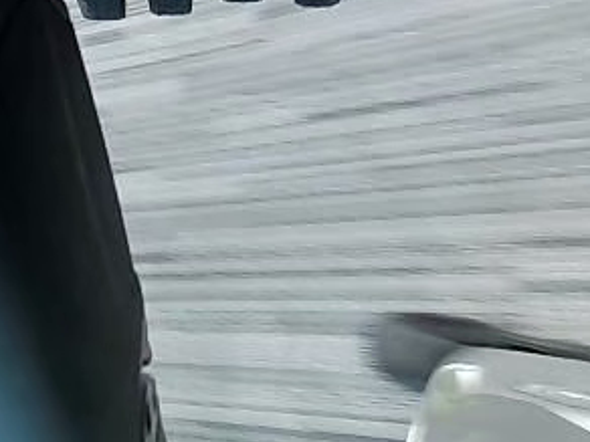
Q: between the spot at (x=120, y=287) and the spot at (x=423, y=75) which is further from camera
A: Of the spot at (x=120, y=287) and the spot at (x=423, y=75), the one farther from the camera is the spot at (x=423, y=75).
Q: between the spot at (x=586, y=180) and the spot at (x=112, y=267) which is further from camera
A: Of the spot at (x=586, y=180) and the spot at (x=112, y=267), the one farther from the camera is the spot at (x=586, y=180).
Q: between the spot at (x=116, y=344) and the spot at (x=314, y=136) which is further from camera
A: Of the spot at (x=116, y=344) and the spot at (x=314, y=136), the one farther from the camera is the spot at (x=314, y=136).
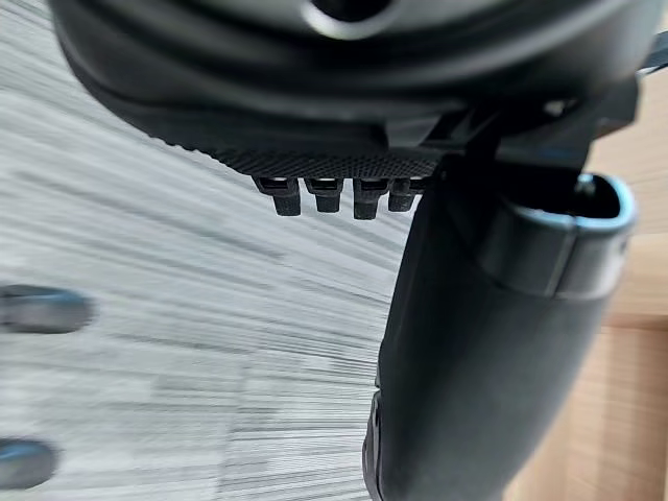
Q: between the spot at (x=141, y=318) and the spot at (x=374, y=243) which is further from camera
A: Of the spot at (x=141, y=318) and the spot at (x=374, y=243), the one farther from the camera is the spot at (x=374, y=243).
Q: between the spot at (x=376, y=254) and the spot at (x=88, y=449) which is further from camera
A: Of the spot at (x=376, y=254) and the spot at (x=88, y=449), the one farther from the camera is the spot at (x=376, y=254).
